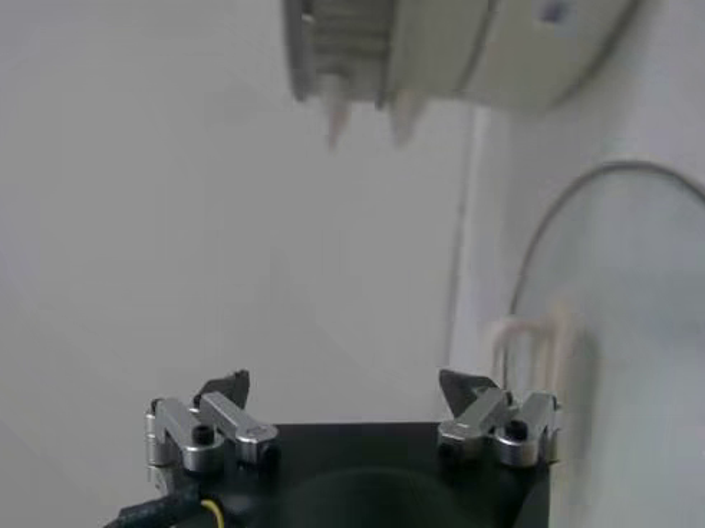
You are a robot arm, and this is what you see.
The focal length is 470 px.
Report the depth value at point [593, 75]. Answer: About 348 millimetres.
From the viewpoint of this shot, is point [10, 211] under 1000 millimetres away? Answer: Yes.
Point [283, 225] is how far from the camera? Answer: About 690 millimetres.
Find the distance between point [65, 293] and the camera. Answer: About 694 millimetres.
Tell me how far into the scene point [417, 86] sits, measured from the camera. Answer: About 357 millimetres.
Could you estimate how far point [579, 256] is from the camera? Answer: About 344 millimetres.
